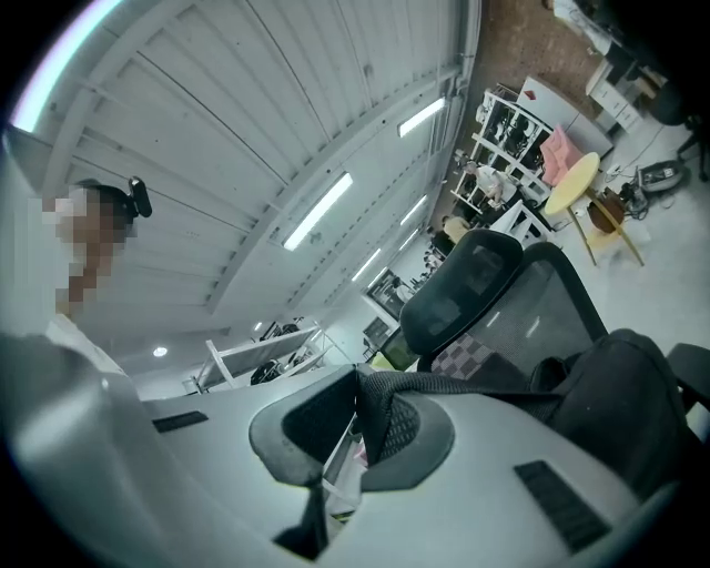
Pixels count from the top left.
Q1. Range to the point at (251,169)? A rough figure will do.
A1. Roughly 1.3 m.

Q2. What depth would a depth sensor at the camera report for the point at (387,257)? A rough figure will do.
A2. 4.7 m from the camera.

Q3. Give me the range from the camera to the point at (408,191). A rough figure will do.
A3. It's 3.8 m away.

